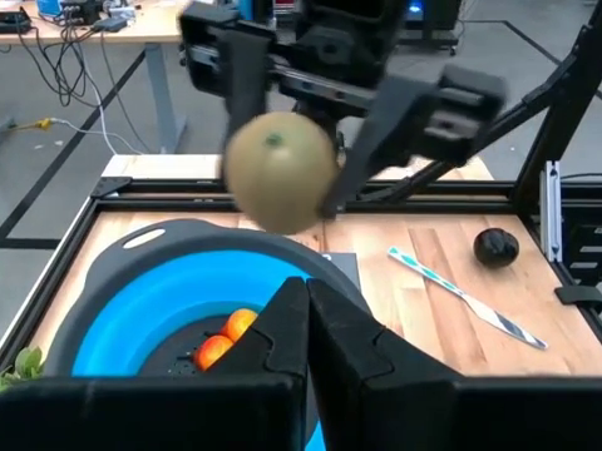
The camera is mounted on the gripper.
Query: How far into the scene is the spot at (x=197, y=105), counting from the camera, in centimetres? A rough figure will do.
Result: Close to 282 cm.
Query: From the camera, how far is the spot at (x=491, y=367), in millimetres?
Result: That's 496 mm.
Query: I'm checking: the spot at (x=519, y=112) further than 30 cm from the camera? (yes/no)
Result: Yes
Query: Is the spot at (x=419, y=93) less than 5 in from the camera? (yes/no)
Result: No
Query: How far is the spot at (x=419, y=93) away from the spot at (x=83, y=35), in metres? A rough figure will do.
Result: The distance is about 1.91 m.
